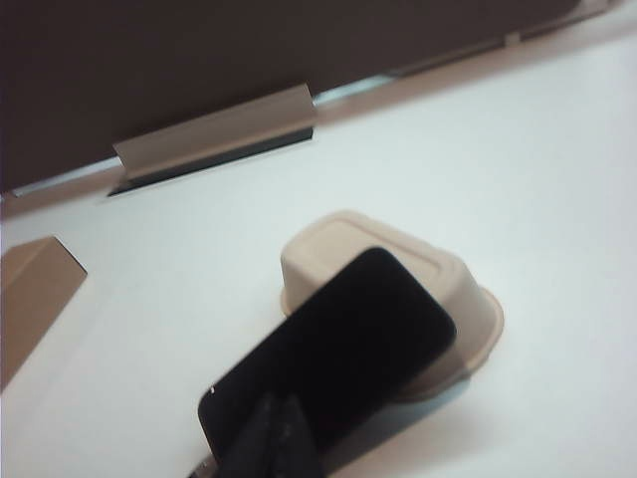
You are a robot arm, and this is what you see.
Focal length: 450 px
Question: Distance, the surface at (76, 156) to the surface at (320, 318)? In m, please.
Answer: 0.771 m.

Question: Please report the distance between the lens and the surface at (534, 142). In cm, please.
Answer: 47.4 cm.

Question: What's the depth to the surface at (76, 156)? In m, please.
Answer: 0.862 m.

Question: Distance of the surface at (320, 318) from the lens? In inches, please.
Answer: 11.1 in.

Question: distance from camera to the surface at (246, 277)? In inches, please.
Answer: 17.8 in.

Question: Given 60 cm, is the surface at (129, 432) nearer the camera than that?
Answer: Yep.

